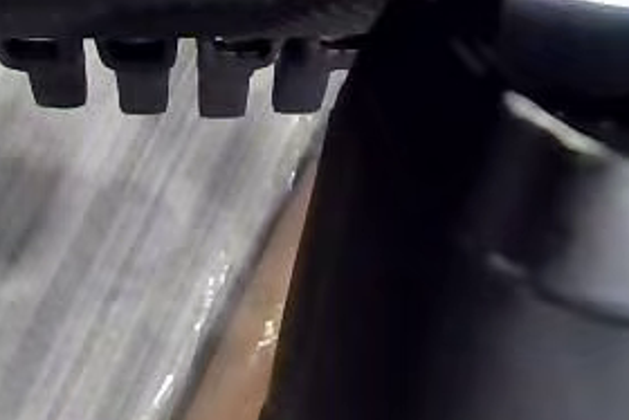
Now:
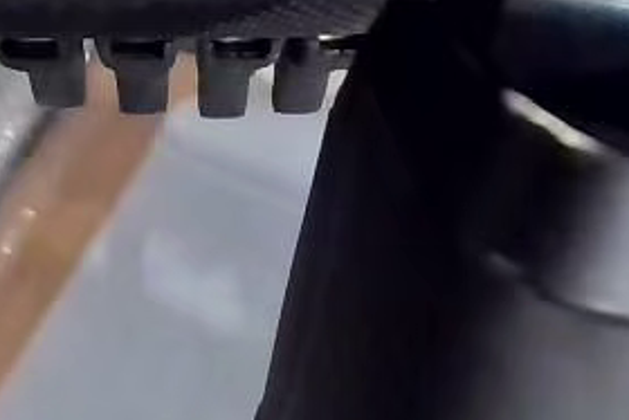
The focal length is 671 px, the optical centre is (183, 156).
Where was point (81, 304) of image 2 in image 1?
out of view
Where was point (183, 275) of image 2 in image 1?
out of view
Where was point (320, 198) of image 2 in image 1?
on the gripper
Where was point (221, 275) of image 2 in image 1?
out of view
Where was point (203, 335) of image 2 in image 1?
out of view
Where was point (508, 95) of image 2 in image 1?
on the gripper
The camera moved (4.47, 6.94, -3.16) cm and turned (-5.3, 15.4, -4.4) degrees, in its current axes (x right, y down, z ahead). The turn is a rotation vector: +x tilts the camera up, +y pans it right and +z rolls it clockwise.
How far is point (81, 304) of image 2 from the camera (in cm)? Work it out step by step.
In image 1: out of view, so can't triangulate
Depth by eye ≈ 59.4 cm
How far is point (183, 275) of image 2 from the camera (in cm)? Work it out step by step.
In image 1: out of view, so can't triangulate
Depth by eye ≈ 52.1 cm
